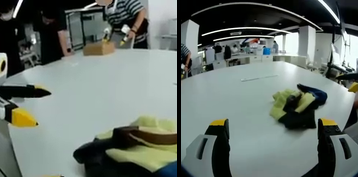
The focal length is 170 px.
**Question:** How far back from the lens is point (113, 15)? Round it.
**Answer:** roughly 67 in

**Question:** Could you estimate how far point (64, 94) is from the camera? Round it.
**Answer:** roughly 30 in

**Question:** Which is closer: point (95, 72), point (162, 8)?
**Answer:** point (95, 72)

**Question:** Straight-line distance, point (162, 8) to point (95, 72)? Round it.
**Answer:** roughly 106 in

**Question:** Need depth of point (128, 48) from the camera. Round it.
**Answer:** roughly 63 in

